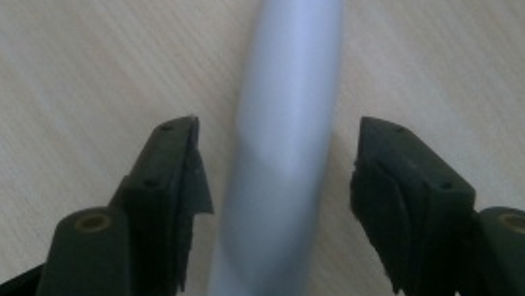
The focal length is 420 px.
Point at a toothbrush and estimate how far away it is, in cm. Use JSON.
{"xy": [261, 263], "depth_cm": 11.0}
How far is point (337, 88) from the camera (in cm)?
12.2
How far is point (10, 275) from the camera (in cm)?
12.8
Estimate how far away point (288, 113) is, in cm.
11.2
